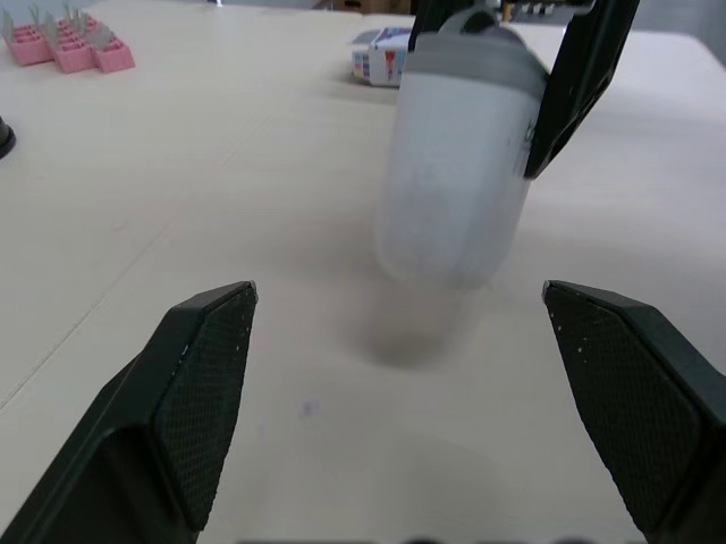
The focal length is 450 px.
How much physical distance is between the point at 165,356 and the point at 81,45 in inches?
20.48

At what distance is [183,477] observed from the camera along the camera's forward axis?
6.3 cm

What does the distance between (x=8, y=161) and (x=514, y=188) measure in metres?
0.358

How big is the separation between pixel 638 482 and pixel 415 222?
9.9 centimetres

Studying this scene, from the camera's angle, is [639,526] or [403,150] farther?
[403,150]

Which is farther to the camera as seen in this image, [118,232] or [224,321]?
[118,232]

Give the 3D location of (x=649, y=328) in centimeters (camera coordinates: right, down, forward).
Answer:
(4.6, 0.9, 7.1)

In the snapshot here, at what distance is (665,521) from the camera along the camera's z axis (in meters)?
0.063

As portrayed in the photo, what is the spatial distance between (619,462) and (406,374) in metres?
0.112

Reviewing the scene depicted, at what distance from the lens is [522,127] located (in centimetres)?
13.8

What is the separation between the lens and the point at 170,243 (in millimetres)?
250

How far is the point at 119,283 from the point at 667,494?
0.772 feet

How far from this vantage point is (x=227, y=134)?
0.354 metres

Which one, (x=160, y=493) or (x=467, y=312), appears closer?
(x=160, y=493)

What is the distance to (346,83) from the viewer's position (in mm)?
430

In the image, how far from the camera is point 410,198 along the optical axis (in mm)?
150

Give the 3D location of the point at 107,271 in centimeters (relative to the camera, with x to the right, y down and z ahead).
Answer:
(-13.5, 0.0, 23.2)

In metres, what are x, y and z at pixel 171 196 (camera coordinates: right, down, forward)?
(-0.123, -0.049, 0.285)

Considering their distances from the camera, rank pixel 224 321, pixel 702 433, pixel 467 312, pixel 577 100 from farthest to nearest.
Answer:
pixel 467 312, pixel 577 100, pixel 224 321, pixel 702 433

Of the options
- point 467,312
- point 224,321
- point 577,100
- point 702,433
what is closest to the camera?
point 702,433

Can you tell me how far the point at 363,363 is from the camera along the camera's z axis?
18.6 cm

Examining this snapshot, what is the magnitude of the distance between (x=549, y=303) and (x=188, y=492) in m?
0.082

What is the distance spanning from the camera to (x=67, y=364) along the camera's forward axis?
190 mm
